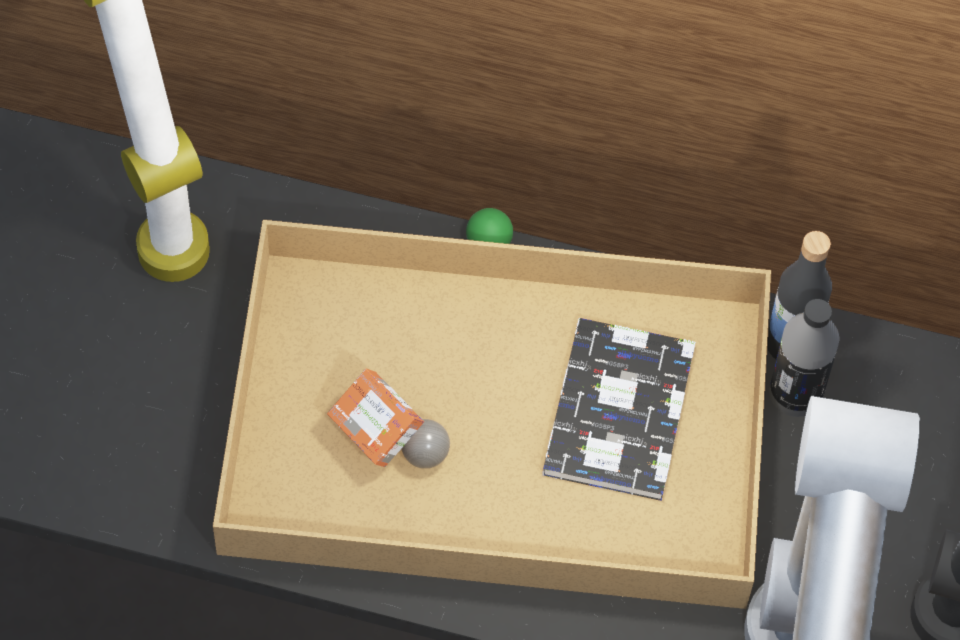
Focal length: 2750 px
The estimated distance from the bottle at (804, 359) to the book at (619, 409) is 0.23 m.
The ball at (490, 227) and point (432, 403) are 0.23 m apart.
The scene depth at the ball at (490, 227) is 3.27 m.
The depth of the bottle at (804, 359) is 3.10 m.
The estimated depth of point (867, 125) from the camera is 3.58 m.
